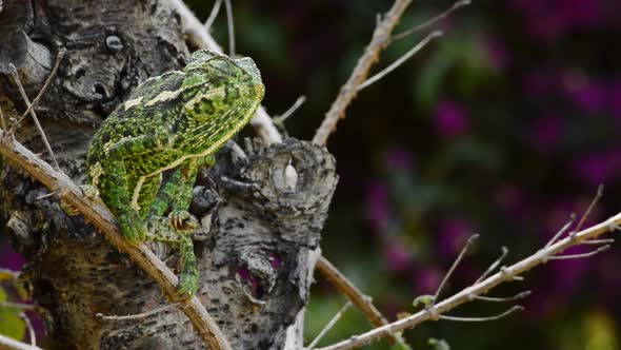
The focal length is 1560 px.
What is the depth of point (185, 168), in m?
1.030
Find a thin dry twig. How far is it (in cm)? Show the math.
Pixel: (32, 113)
Edge pixels: (9, 63), (59, 170)
Size in the image = √((59 - 9)² + (170 - 63)²) = 118 px
Actual size ≈ 7.0 cm
Distance from the camera = focal length × actual size / size in the image = 1560 × 7.0 / 118 = 92.5 cm
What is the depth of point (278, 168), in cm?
109.4
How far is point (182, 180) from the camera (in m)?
1.031
